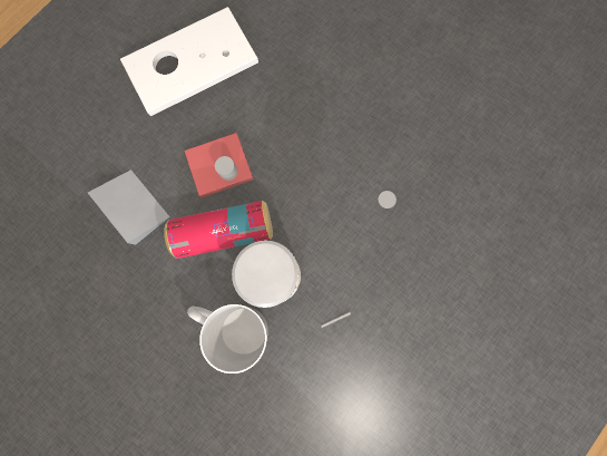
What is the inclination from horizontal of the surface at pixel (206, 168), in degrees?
0
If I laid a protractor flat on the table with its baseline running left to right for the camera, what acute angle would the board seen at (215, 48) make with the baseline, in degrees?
29
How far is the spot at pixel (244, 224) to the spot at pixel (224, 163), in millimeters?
90
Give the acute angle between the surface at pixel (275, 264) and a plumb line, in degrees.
90
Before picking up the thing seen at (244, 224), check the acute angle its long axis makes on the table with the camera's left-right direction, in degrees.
12
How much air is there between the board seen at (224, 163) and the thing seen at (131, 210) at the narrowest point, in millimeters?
52
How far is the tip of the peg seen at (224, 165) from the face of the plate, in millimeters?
28
